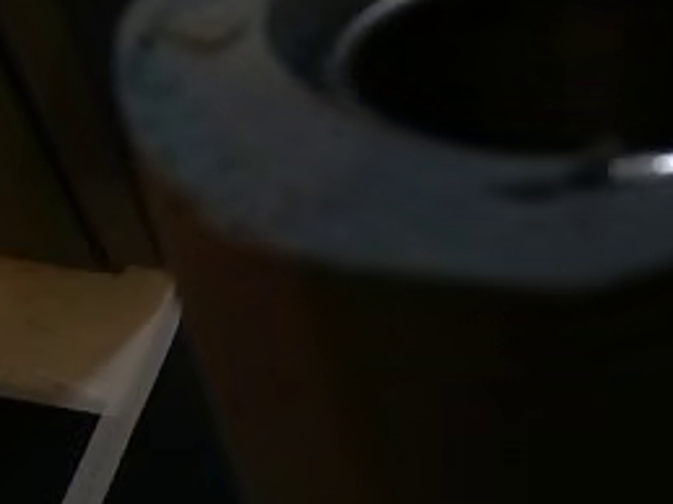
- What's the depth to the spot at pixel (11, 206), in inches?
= 34.5
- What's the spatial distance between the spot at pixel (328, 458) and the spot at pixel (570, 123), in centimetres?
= 4.2
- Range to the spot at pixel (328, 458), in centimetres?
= 6.4
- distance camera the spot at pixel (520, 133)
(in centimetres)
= 9.3
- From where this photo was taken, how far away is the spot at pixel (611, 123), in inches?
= 3.5
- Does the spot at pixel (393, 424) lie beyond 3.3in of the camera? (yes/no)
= no
